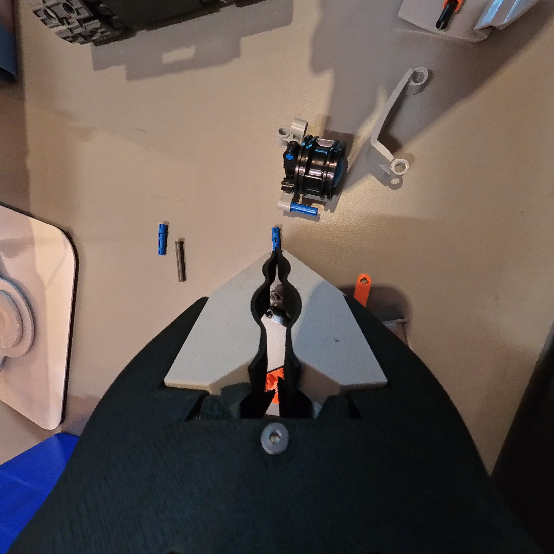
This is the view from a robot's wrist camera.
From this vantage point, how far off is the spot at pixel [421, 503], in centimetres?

4.1 cm

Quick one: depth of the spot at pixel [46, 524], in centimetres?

4.1 cm

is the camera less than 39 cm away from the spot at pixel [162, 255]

yes

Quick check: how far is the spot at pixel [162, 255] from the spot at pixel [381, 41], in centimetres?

19.3 cm

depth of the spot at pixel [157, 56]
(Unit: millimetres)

162 mm

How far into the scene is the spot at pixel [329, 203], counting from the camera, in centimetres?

14.5 cm

